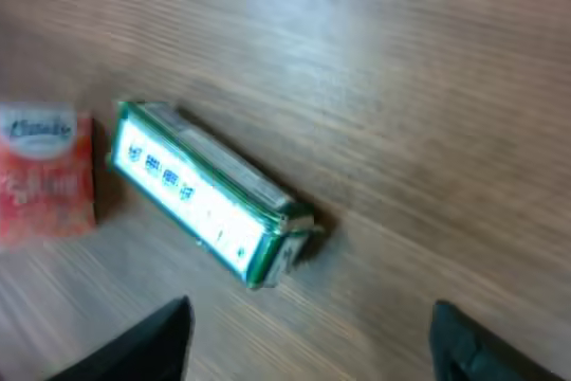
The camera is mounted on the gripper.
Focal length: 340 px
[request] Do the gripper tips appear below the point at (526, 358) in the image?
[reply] No.
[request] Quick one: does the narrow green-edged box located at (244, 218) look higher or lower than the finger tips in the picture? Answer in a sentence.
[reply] In the picture, the narrow green-edged box located at (244, 218) appears higher than the finger tips.
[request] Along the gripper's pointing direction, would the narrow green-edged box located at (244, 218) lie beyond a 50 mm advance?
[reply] No.
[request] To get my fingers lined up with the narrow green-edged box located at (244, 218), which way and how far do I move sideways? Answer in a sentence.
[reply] I need to move sideways to line up with the narrow green-edged box located at (244, 218), and the move is 2.3 cm left.
